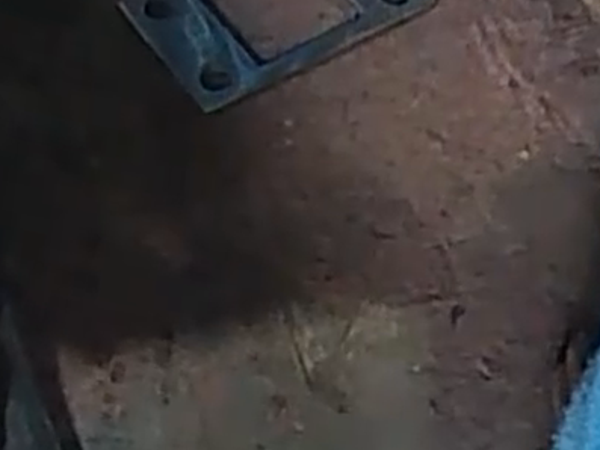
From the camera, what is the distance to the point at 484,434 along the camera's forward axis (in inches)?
12.91

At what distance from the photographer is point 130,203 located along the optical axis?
37.3 cm

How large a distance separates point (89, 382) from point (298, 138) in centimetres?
12.1

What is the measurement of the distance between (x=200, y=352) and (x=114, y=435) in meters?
0.039

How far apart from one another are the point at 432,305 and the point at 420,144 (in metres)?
0.069

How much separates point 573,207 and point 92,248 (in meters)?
0.167

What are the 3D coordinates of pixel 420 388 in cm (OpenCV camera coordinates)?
(3.8, 5.1, 33.6)

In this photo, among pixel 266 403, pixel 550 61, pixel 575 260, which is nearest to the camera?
pixel 266 403

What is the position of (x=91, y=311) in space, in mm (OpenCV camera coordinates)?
(-68, 28, 346)

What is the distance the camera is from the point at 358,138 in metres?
0.394

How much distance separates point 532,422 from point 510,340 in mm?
29

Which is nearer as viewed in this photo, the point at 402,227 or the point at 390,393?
the point at 390,393

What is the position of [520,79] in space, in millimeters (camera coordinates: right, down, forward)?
(84, -55, 411)

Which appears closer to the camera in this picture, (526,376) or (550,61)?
(526,376)

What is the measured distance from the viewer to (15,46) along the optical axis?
1.352 feet

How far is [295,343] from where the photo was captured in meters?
0.343

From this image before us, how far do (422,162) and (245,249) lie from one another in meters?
0.074

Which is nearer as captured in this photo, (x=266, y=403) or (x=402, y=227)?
(x=266, y=403)

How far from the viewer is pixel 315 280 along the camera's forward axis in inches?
14.10

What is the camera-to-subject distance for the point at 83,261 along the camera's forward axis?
356mm

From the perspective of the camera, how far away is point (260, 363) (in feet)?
1.112

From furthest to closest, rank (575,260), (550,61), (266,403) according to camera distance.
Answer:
1. (550,61)
2. (575,260)
3. (266,403)

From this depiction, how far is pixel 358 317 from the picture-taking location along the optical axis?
13.73 inches
